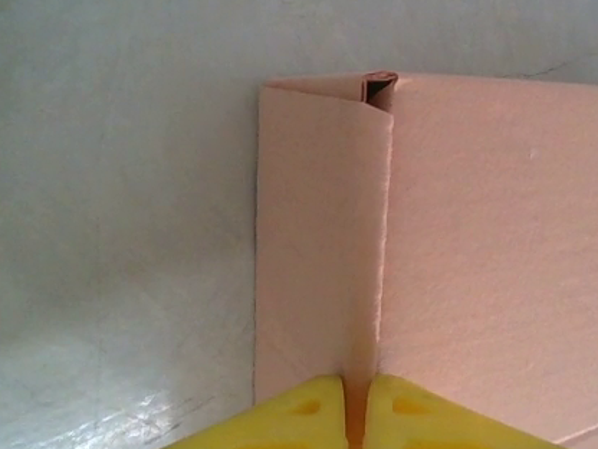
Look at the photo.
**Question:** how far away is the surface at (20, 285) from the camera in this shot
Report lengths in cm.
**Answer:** 9.9 centimeters

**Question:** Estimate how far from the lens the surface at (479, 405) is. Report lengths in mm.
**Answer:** 106 millimeters

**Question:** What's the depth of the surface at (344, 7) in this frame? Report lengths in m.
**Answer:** 0.118 meters

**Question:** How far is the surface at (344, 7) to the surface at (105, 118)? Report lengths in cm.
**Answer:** 5.4 centimeters

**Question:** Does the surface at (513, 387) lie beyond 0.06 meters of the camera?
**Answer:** yes

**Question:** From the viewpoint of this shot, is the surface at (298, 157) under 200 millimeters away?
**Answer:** yes

